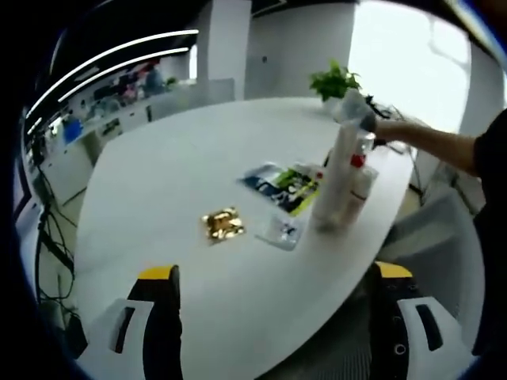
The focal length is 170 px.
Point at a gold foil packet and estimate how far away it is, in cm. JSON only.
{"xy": [223, 225], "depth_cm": 27.4}
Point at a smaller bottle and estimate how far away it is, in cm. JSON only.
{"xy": [358, 186], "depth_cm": 21.9}
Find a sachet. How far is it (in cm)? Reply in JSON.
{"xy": [281, 182], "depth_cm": 36.5}
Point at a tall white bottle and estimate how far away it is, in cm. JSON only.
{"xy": [337, 178], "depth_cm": 20.3}
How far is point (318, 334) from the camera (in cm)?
15.5
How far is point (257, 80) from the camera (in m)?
2.694
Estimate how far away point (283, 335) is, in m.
0.151
